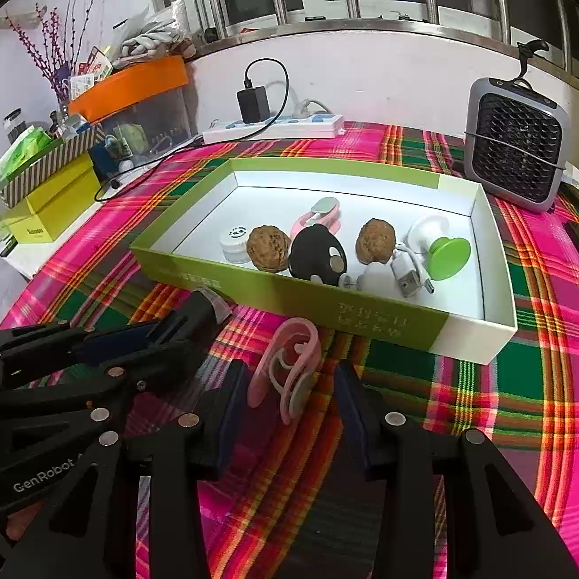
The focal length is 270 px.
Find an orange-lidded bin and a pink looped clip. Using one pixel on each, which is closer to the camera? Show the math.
Orange-lidded bin: pixel (130, 102), depth ≈ 33.5 cm
Pink looped clip: pixel (288, 369), depth ≈ 12.4 cm
Depths: 12.4 < 33.5
Closer to the camera: pink looped clip
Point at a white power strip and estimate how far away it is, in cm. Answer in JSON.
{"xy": [272, 124], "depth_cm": 37.9}
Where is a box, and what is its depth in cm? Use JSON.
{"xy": [290, 289], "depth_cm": 13.1}
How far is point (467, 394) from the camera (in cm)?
10.8
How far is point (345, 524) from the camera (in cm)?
8.3
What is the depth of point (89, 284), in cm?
21.2
